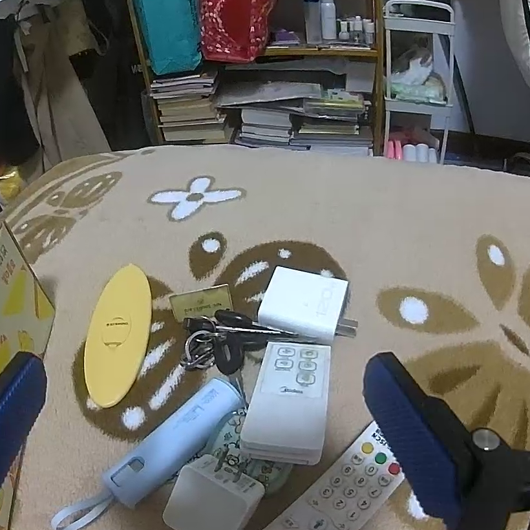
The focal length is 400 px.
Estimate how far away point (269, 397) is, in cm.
23.5
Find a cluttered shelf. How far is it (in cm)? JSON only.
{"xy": [258, 28], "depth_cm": 89.7}
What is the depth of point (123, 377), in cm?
29.0
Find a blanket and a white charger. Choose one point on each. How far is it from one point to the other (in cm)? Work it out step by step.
Blanket: at (498, 397), depth ≈ 22.1 cm
White charger: at (305, 301), depth ≈ 29.9 cm
Offset across the image ≈ 15.6 cm
Depth offset = 29.9 − 22.1 = 7.8 cm
Total distance = √(offset across the image² + depth offset²) = √(15.6² + 7.8²) = 17.4 cm
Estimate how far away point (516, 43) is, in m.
0.607
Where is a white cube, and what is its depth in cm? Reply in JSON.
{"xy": [213, 503], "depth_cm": 18.5}
